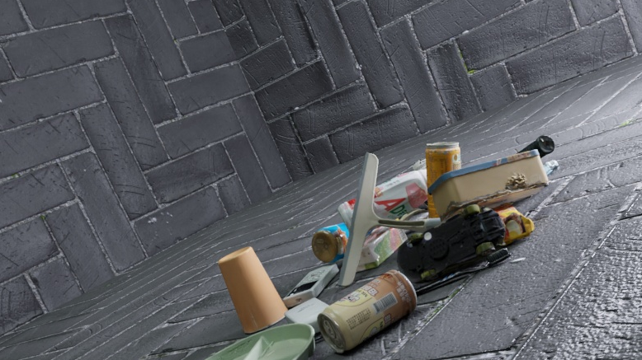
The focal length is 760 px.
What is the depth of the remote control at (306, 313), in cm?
109.0
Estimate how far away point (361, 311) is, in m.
0.894
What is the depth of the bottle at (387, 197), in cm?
131.5
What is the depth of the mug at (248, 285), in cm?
120.3
